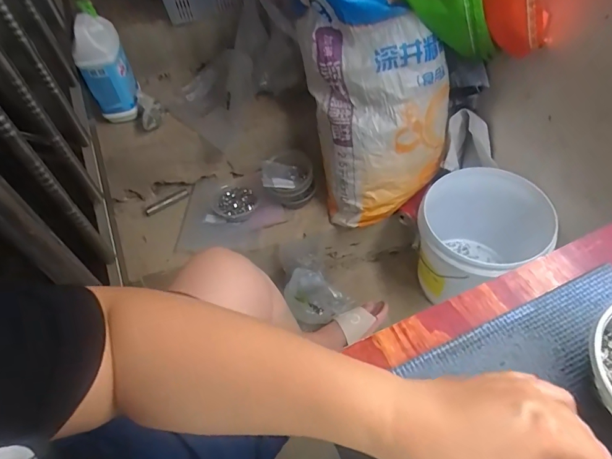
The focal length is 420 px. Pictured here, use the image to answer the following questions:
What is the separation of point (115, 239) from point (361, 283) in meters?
0.643

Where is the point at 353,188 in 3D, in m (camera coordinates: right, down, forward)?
(0.109, -0.093, 0.967)

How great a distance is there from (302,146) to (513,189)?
22.13 inches

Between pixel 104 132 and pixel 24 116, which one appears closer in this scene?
pixel 24 116

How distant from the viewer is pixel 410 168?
94.2cm

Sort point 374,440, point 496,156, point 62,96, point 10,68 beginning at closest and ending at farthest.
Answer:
point 374,440 → point 10,68 → point 62,96 → point 496,156

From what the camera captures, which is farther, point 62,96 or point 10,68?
point 62,96

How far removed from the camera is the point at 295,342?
0.268 meters

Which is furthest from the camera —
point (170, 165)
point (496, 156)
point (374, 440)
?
point (170, 165)

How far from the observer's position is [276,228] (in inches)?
42.20

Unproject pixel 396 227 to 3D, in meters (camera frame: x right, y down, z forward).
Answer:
(0.244, -0.004, 1.128)

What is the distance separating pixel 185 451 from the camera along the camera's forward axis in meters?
0.446

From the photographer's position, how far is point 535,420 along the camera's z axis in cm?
21.8

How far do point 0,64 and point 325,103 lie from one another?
1.963 ft

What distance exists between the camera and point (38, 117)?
795mm

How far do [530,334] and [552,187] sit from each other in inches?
26.74

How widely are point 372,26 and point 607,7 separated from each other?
0.378m

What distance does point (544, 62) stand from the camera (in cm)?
81.2

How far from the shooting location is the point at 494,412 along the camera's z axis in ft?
0.739

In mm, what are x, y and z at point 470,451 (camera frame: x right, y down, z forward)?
(86, 116, 220)

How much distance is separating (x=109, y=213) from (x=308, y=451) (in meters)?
0.759

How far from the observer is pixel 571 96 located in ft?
2.553
